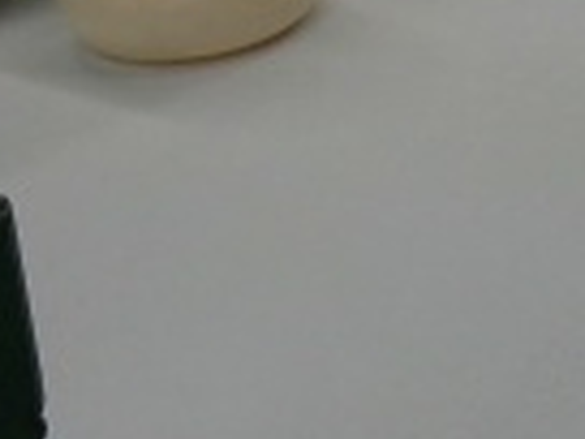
i need the depth for the point at 449,49
(in inches) Roughly is fine. Reply in plain English.

Seen from the camera, the point at 449,49 lies at a depth of 13 inches.

which one is more distant the point at 432,10 or the point at 174,432
Reply in plain English.

Of the point at 432,10 and the point at 174,432, the camera is farther from the point at 432,10.

the point at 27,419 further than 2 inches from cam

yes

Out of the point at 514,286 and the point at 419,170, which is closer in? Reply in plain English.

Looking at the point at 514,286 and the point at 419,170, the camera sits closer to the point at 514,286.

So how far is the point at 514,286 from the point at 83,251? (in inches) Roughly is fine. Reply in plain English.

The point at 514,286 and the point at 83,251 are 5 inches apart.

I'd like the distance from the camera to the point at 83,251. (in inches) Roughly is fine. Reply in plain English.

The distance from the camera to the point at 83,251 is 10 inches.

